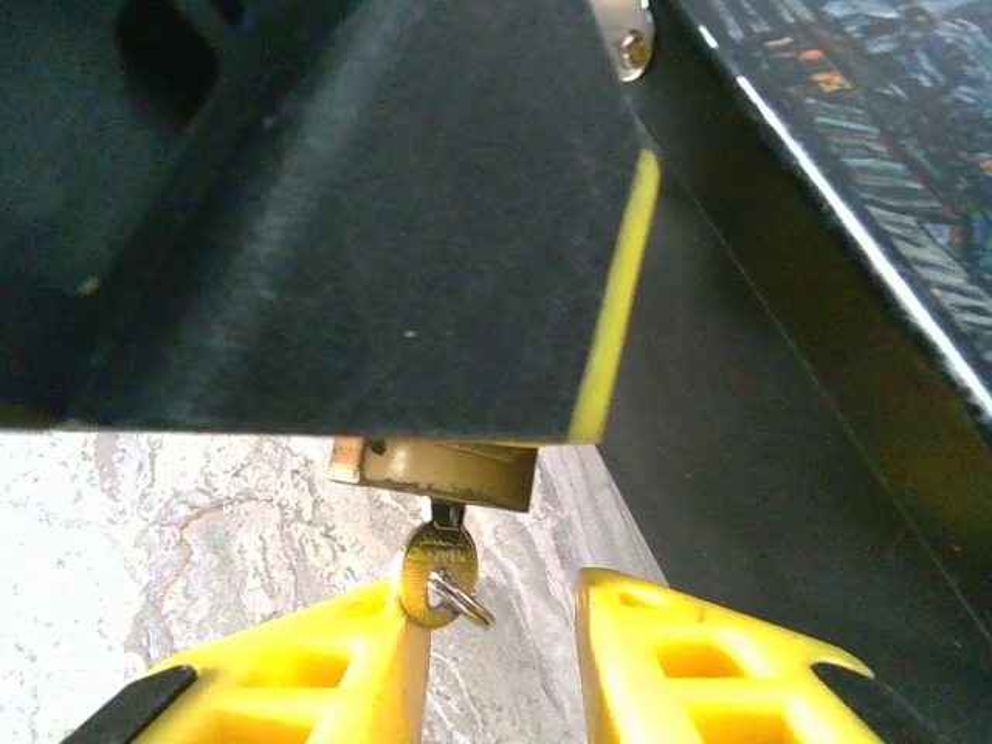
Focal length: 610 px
the slim yellowish metal key at <436, 561> L-R distance from jaws: Left 9 mm.
TCP correction for the brass padlock at <442, 465>: Left 8 mm, up 30 mm.
vertical error from the gripper axis to the slim yellowish metal key at <436, 561>, wrist view: Up 15 mm.
